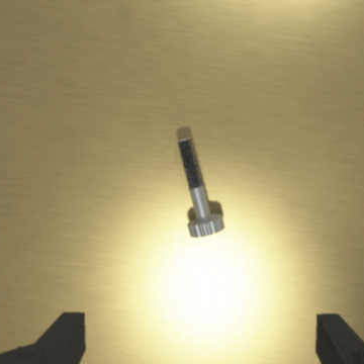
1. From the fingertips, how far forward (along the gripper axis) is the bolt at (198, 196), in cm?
24.2 cm
